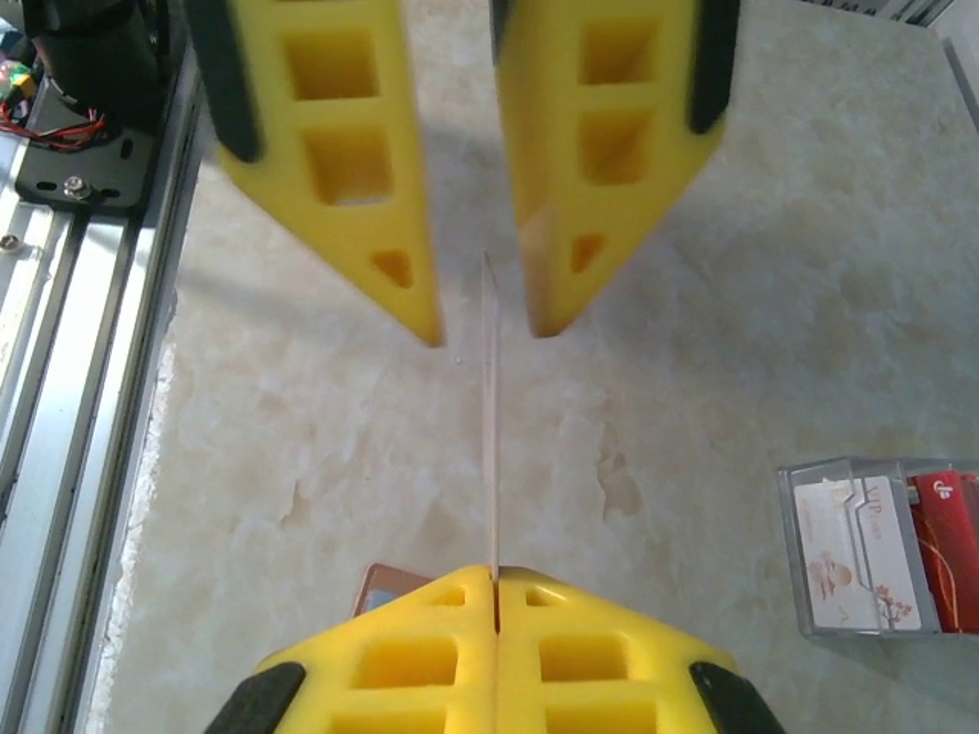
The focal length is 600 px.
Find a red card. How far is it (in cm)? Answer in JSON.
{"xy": [949, 552], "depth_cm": 34.2}
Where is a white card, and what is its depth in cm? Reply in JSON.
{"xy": [857, 574], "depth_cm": 34.9}
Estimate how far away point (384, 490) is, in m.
0.346
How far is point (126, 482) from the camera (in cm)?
31.8
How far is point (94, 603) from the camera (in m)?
0.295
